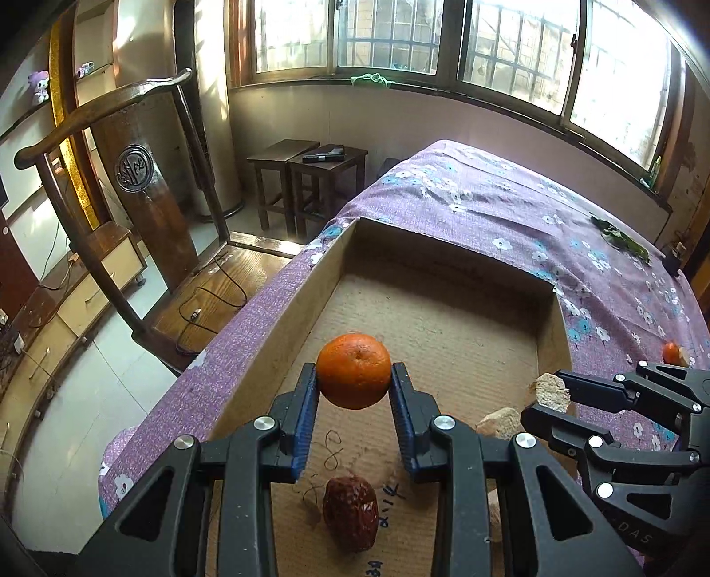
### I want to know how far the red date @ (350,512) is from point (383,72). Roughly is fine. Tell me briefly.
Estimated: 163 cm.

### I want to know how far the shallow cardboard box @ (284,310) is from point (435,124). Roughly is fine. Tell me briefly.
Estimated: 130 cm.

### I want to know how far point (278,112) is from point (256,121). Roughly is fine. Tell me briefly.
Estimated: 19 cm.

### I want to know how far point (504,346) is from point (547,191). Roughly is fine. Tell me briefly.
Estimated: 51 cm.

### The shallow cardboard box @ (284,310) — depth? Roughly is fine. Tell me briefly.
Close to 16 cm.

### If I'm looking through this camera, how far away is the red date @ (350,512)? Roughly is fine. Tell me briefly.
Somewhere near 10 cm.

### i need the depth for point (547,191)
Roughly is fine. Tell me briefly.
48 cm, roughly.

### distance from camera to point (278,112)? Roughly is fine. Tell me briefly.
It's about 132 cm away.

